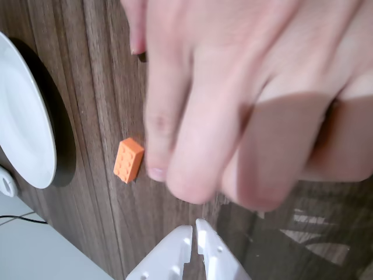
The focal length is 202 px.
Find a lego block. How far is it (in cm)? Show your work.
Location: (128, 160)
Edge pixels: (123, 180), (133, 139)
Apparent size = sqrt((133 - 123)^2 + (180 - 139)^2) = 42 px
True size ≈ 3.5 cm
Depth = focal length * true size / apparent size = 202 * 3.5 / 42 = 16.8 cm
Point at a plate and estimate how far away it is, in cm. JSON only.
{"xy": [23, 123], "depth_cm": 27.0}
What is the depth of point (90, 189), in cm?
23.5
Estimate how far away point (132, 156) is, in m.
0.15
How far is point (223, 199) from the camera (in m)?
0.13
